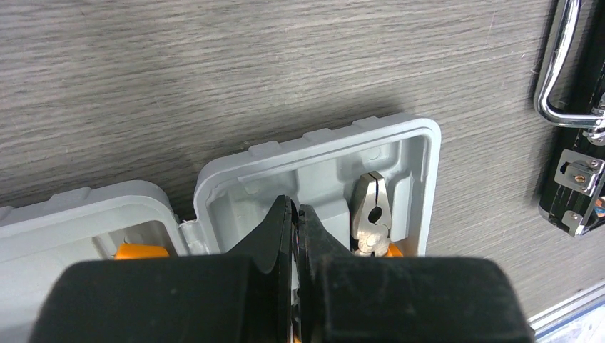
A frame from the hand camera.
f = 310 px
(1) So which is further, the surface at 558,99 or the surface at 412,154?
Solution: Of the surface at 558,99 and the surface at 412,154, the one with the larger depth is the surface at 558,99.
(2) Could you estimate how far the surface at 75,227 is from the camera? [mm]
Solution: In camera coordinates, the surface at 75,227 has a depth of 116 mm.
(3) I'd like to know the distance between the surface at 271,61 and the surface at 558,99. [mm]
Solution: Measured in 3D, the distance from the surface at 271,61 to the surface at 558,99 is 201 mm.
(4) From the camera's point of view, is the surface at 84,105 or the surface at 495,159 farther away?
Solution: Of the pair the surface at 495,159 and the surface at 84,105, the one farther out is the surface at 495,159.
